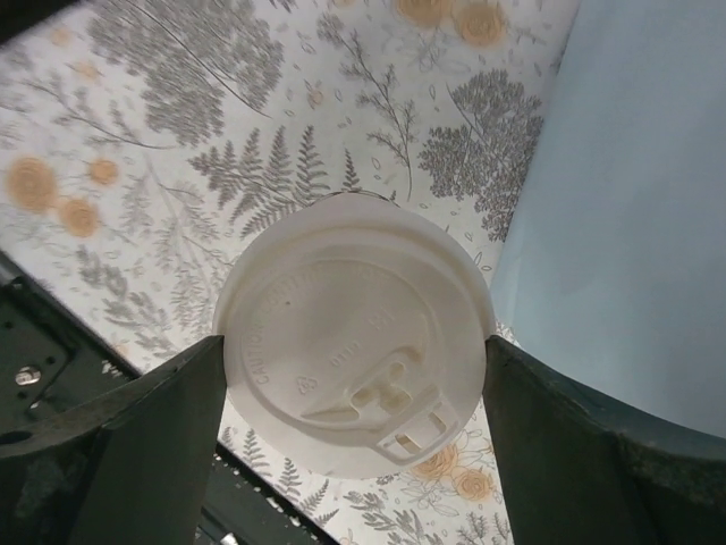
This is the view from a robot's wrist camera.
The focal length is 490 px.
What lateral correction lines the TCP up with the lid? Measure in millimetres. Roughly is fine.
right by 1
How far off is the lid from whoever took this picture? Measure in millimetres. Roughly is fine. Just the number.
141
